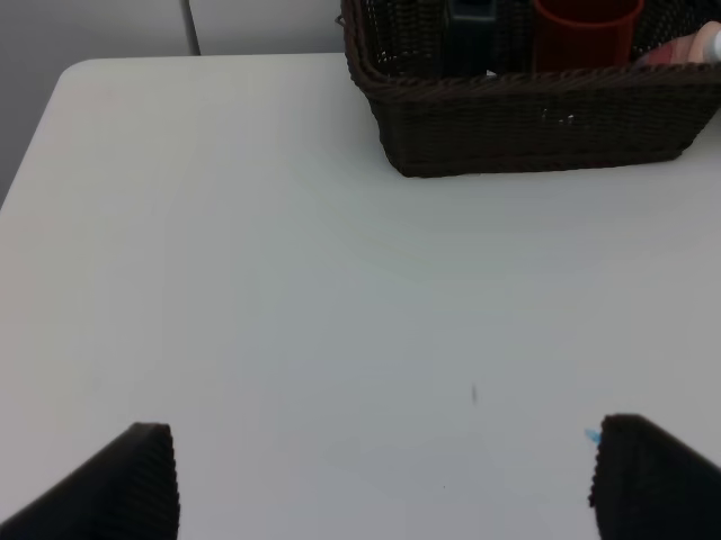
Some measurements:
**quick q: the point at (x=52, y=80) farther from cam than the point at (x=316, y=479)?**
Yes.

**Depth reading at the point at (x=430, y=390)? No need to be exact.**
42 centimeters.

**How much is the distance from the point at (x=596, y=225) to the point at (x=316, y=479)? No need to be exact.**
28 centimeters.

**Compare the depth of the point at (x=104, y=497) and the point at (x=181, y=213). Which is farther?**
The point at (x=181, y=213).

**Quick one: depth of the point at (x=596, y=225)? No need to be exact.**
51 centimeters.

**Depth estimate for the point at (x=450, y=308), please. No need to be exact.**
46 centimeters.

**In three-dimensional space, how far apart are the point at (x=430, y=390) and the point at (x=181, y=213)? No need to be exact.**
24 centimeters.

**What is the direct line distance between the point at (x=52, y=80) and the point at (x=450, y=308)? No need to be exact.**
49 centimeters.

